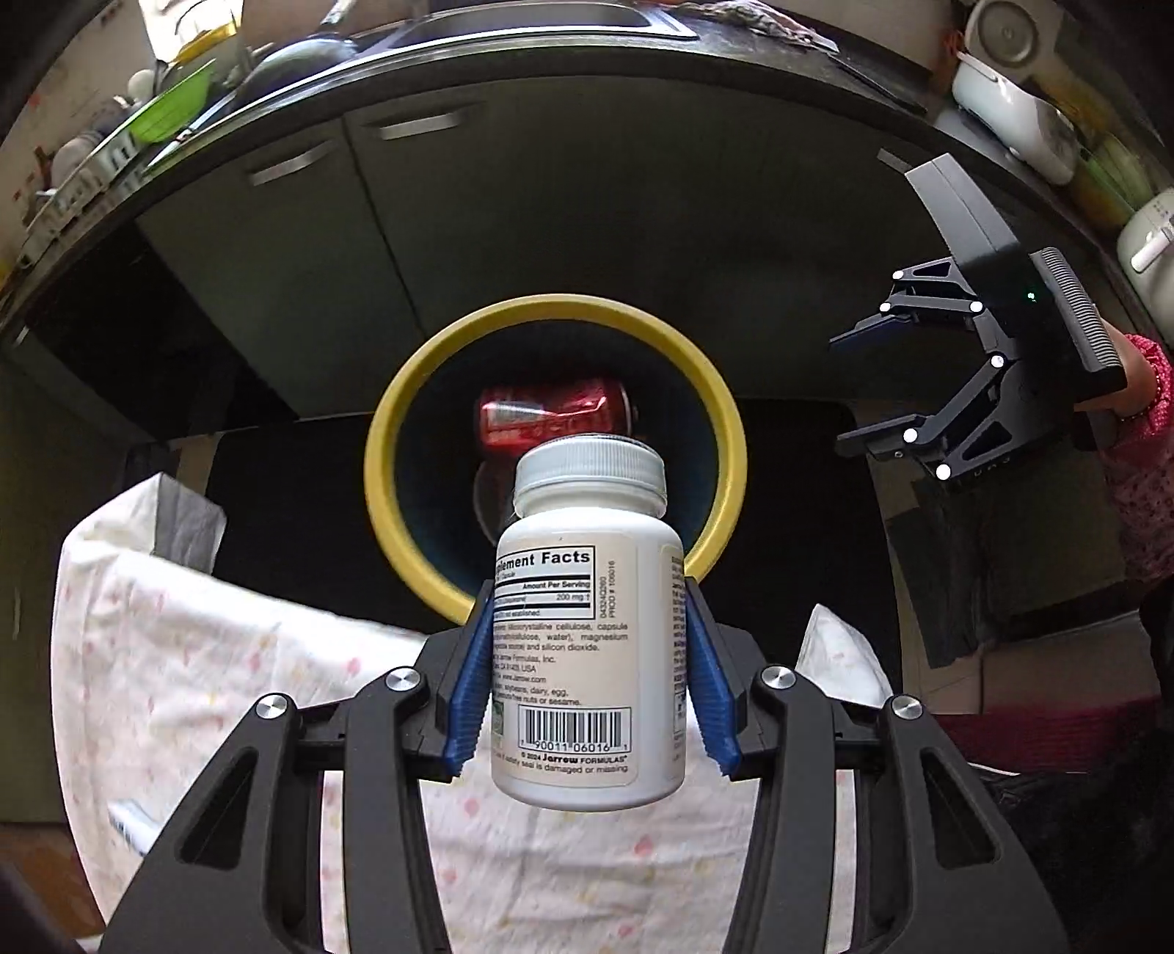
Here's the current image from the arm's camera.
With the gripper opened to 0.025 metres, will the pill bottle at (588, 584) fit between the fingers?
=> nope
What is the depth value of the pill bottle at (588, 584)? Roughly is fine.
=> roughly 0.09 metres
